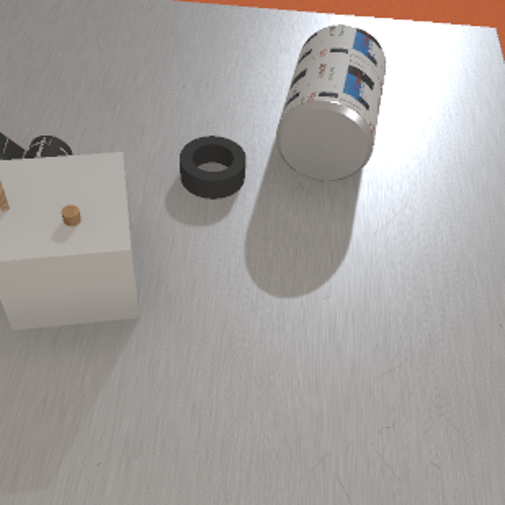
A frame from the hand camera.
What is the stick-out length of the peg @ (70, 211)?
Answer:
0.8 cm
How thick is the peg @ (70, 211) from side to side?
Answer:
1.1 cm
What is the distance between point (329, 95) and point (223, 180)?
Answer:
9.8 cm
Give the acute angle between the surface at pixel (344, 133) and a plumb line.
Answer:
0°
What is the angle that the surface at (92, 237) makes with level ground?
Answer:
0°
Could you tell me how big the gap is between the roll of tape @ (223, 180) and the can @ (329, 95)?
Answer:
2.5 cm
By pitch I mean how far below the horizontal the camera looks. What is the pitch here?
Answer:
49°
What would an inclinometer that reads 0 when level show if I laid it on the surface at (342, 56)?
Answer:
0°
